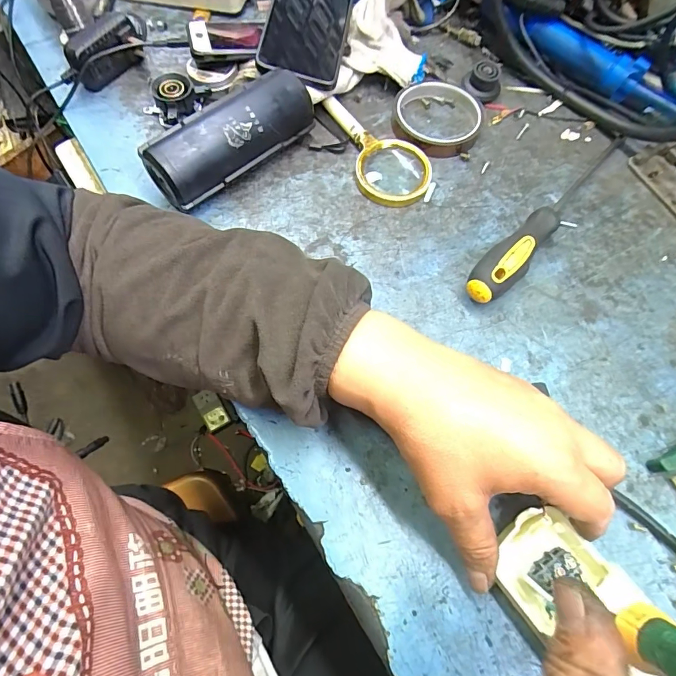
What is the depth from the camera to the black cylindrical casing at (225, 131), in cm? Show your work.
Edges: (155, 185), (308, 92)
True size across the view ≈ 15.8 cm
Apparent size = √((308 - 155)² + (185 - 92)²) = 179 px
Focal length ≈ 420 px
Distance from the camera = focal length · true size / apparent size = 420 · 15.8 / 179 = 37.1 cm
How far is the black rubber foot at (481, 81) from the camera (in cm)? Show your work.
Edges: (484, 59), (484, 104)
True size across the view ≈ 4.7 cm
Apparent size = 104 - 59 = 45 px
Distance from the camera = focal length · true size / apparent size = 420 · 4.7 / 45 = 43.9 cm
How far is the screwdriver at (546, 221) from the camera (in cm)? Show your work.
Edges: (468, 296), (624, 140)
True size across the view ≈ 19.3 cm
Apparent size = √((624 - 468)² + (296 - 140)²) = 221 px
Distance from the camera = focal length · true size / apparent size = 420 · 19.3 / 221 = 36.7 cm
